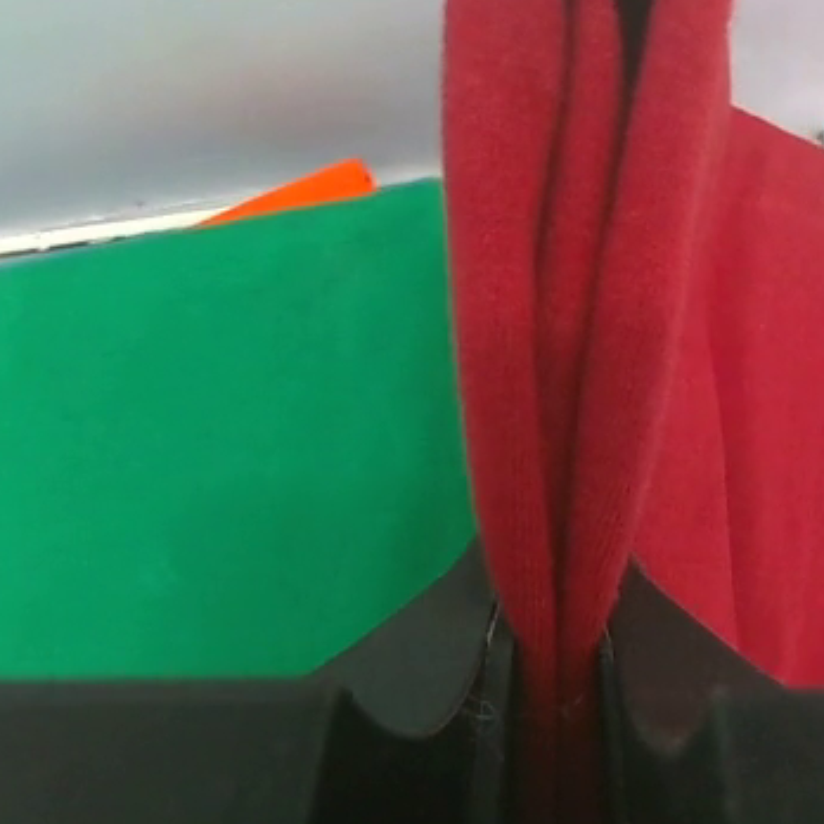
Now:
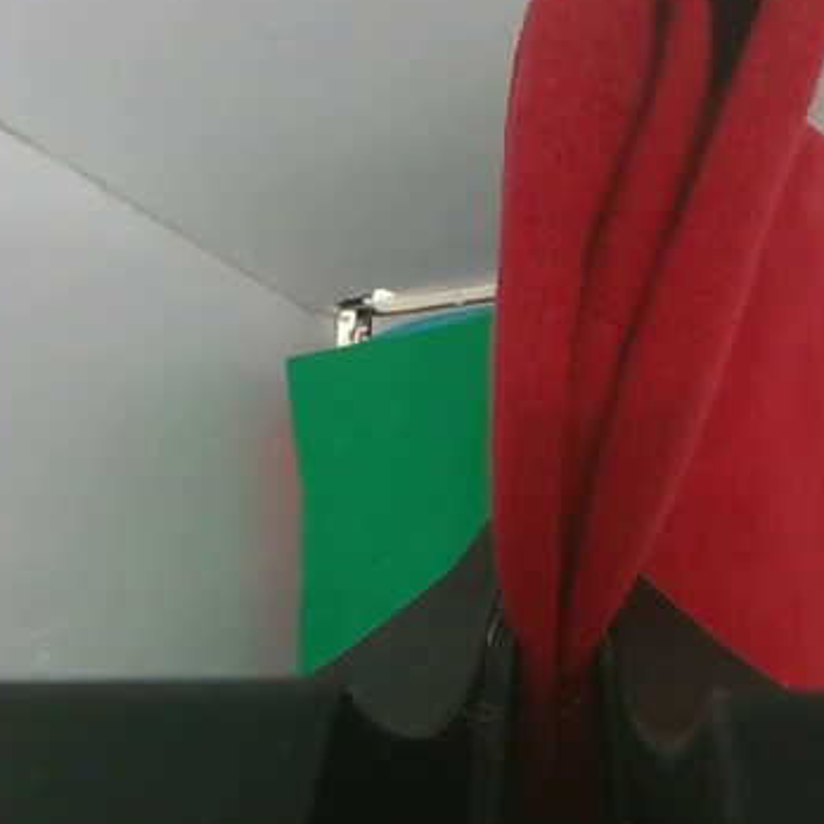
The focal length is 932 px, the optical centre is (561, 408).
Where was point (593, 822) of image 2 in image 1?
on the gripper
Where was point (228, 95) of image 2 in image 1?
out of view
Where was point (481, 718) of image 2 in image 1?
on the gripper
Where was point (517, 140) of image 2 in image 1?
moved
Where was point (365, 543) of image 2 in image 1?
out of view
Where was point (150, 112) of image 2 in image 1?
out of view
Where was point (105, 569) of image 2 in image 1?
out of view
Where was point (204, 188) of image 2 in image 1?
out of view
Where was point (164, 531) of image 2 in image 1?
out of view
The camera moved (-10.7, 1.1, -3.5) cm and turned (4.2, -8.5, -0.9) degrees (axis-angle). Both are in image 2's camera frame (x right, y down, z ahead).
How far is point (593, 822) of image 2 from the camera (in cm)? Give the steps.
Same point in image 1: it moves with the camera, so can't triangulate
Estimated depth ≈ 8.5 cm
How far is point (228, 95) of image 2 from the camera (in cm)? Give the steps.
Same point in image 1: out of view, so can't triangulate
Estimated depth ≈ 27.8 cm
